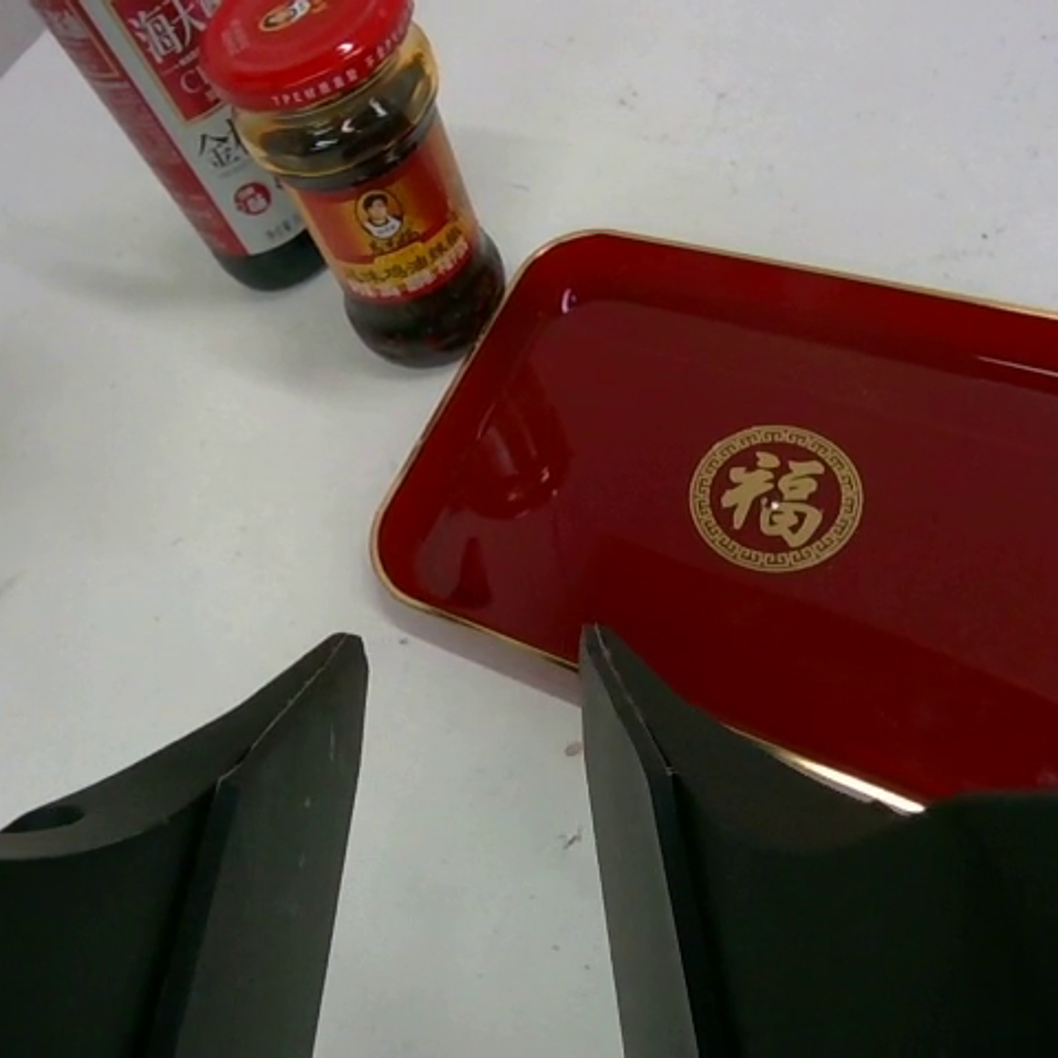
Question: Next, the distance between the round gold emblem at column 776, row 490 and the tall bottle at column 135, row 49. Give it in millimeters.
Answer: Roughly 263 millimetres.

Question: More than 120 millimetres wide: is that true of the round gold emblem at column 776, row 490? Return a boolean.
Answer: false

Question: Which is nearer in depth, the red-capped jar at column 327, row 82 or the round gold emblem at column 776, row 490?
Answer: Going with the red-capped jar.

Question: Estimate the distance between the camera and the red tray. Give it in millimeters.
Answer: Looks like 276 millimetres.

